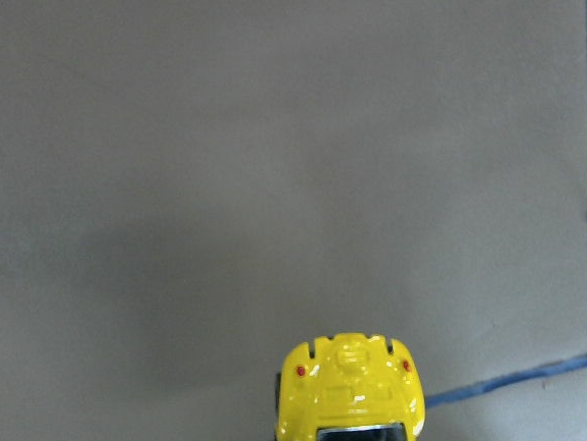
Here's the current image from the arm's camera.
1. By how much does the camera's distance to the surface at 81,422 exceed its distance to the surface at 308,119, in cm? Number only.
5.6
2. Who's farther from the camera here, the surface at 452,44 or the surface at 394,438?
surface at 452,44
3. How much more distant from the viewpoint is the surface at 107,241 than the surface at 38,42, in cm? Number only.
3.5
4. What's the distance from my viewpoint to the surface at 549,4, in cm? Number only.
21.2
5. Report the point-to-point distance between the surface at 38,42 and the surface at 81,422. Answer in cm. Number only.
21.1
